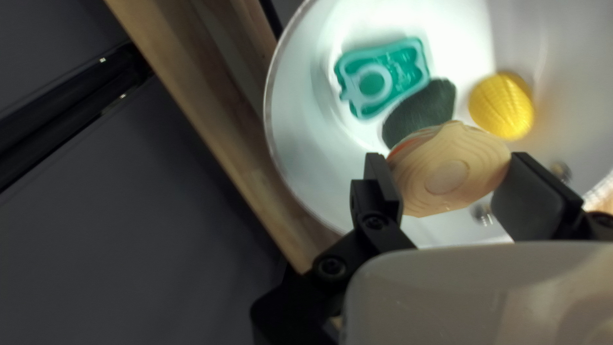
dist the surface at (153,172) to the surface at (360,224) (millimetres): 387
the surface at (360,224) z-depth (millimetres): 109
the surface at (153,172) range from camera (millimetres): 432
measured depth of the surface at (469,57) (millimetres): 227
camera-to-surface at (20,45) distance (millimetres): 317
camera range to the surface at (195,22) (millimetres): 330
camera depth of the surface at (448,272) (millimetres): 73
